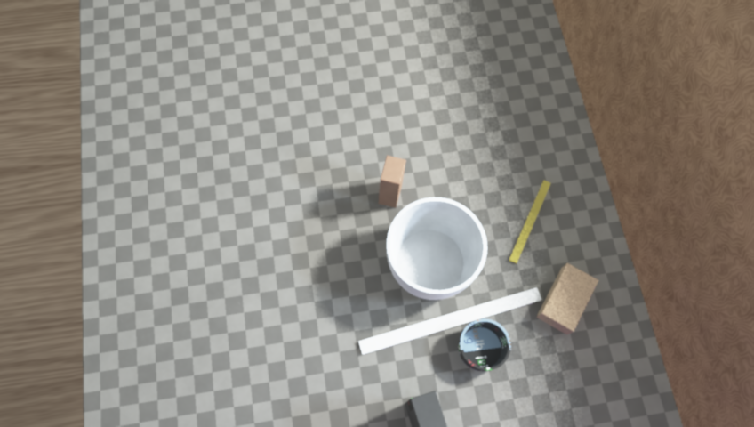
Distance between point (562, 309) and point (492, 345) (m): 0.102 m
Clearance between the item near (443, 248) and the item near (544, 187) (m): 0.056 m
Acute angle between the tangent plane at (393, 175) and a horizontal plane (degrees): 0 degrees
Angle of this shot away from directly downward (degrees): 20 degrees
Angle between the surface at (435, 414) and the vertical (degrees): 90 degrees
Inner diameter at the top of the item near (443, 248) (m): 0.115 m
